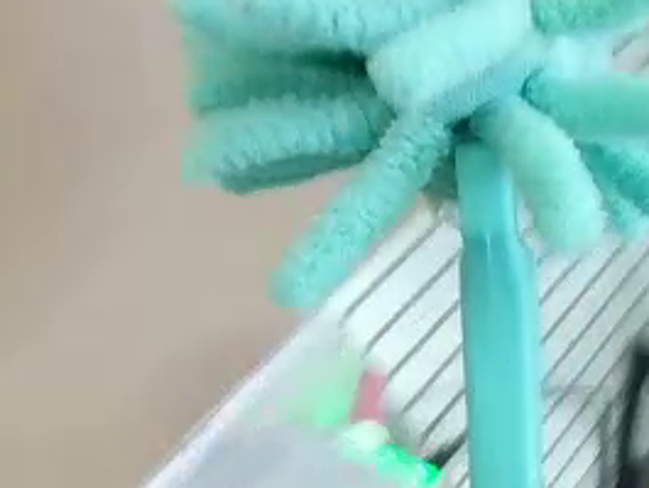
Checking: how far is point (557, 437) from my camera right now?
I'd estimate 70.1 centimeters.
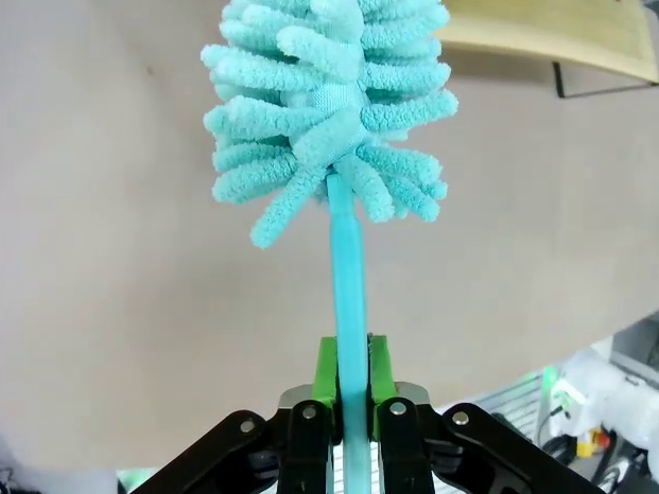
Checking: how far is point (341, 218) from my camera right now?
I'd estimate 10.9 centimeters.
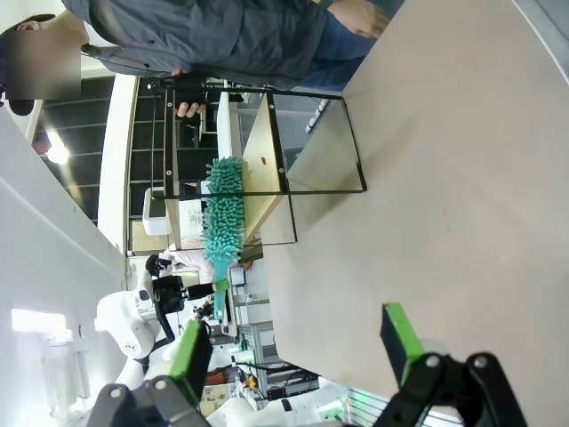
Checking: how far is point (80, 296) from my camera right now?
I'd estimate 309.0 centimeters.
